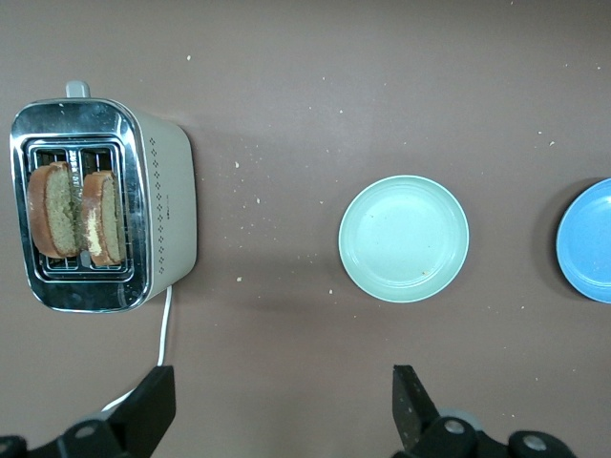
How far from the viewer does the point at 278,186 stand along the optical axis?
58.5cm

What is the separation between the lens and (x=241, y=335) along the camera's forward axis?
0.622 meters

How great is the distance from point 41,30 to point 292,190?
0.457 meters

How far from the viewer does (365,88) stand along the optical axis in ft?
1.833

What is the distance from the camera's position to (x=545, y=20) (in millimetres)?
535

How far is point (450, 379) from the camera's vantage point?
61.8 cm

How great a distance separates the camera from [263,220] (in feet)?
1.946

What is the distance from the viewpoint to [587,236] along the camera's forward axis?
56.4 cm

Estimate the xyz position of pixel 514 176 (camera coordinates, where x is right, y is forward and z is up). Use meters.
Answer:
(0.318, 0.568, 0.088)

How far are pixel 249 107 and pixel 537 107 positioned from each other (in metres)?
0.435

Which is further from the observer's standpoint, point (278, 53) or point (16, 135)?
point (278, 53)

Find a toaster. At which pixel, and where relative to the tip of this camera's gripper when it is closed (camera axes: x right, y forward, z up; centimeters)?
(167, 215), offset (-17.0, 30.8, 8.5)

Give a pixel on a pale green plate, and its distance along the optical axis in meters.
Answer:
[403, 238], 0.582 meters

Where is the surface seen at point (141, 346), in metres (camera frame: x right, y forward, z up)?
(-0.287, 0.633, -0.196)

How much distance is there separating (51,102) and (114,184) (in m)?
0.112

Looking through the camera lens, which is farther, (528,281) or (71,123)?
(528,281)

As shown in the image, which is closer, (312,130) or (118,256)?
(118,256)

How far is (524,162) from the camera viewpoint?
1.850 ft

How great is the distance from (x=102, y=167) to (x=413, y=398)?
1.414 feet
